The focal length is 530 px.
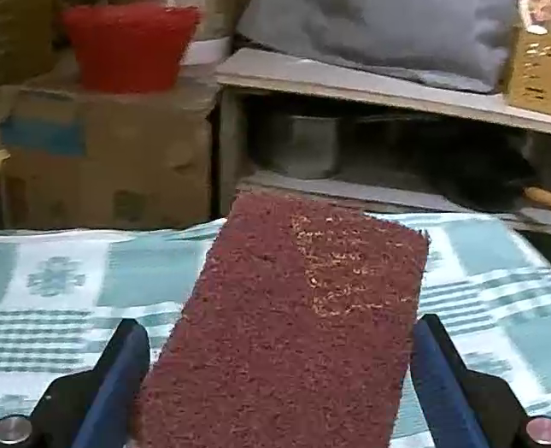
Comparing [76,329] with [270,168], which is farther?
[270,168]

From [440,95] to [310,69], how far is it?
0.22 metres

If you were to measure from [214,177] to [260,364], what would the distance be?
79.3 centimetres

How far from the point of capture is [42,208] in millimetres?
796

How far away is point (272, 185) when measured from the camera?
3.014 feet

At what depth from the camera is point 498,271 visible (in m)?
0.46

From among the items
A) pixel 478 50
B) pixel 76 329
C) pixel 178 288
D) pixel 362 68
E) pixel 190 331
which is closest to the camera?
pixel 190 331

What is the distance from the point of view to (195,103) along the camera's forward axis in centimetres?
74.3

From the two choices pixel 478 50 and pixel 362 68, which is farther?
pixel 362 68

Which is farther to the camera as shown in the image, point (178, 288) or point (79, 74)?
point (79, 74)

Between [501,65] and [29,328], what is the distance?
807 millimetres

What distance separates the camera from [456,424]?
83mm

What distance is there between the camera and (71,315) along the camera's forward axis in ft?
1.22

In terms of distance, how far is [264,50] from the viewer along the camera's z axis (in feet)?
3.23

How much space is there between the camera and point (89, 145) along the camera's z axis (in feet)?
2.44

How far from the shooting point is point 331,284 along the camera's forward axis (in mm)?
124

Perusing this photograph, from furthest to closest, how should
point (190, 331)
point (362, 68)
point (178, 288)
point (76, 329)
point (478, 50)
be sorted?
point (362, 68)
point (478, 50)
point (178, 288)
point (76, 329)
point (190, 331)

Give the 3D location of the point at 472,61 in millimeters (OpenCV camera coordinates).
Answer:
(330, -268, 810)

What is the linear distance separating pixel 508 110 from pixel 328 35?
1.144 ft

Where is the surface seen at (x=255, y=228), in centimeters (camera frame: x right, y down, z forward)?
(-0.5, 0.1, 13.4)

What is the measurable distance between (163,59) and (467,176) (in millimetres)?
552

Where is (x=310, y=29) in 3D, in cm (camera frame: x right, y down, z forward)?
(6.5, -35.8, 92.9)

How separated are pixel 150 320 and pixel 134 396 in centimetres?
28.2
